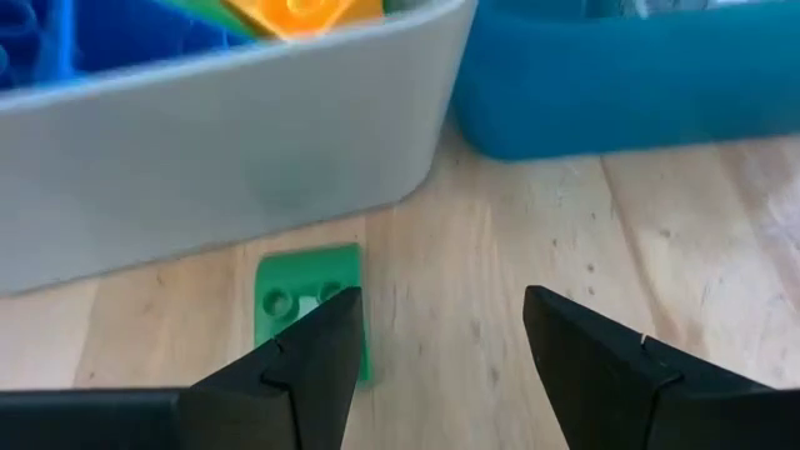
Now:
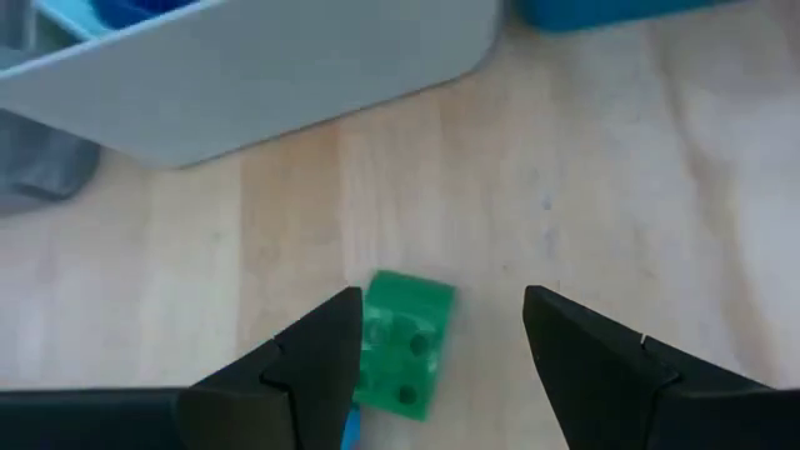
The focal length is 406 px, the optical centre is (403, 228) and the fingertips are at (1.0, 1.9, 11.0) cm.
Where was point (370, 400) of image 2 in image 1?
out of view
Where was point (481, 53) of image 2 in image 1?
[418, 181]
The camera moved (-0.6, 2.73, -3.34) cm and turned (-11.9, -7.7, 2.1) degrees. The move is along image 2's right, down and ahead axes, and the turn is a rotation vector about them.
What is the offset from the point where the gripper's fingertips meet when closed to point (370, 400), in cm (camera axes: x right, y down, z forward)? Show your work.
In image 1: out of view, so can't triangulate
Depth ≈ 14.1 cm
Right of the camera = (x − centre x) × depth / focal length = (370 − 403) × 14.1 / 406 = -1.1 cm
Down from the camera = (y − centre y) × depth / focal length = (400 − 228) × 14.1 / 406 = 6.0 cm
Offset = (right, down, depth) − fingertips = (-1.1, 6.0, 14.1) − (1.0, 1.9, 11.0) = (-2.1, 4.1, 3.1) cm
Is that point where the fingertips would close? no
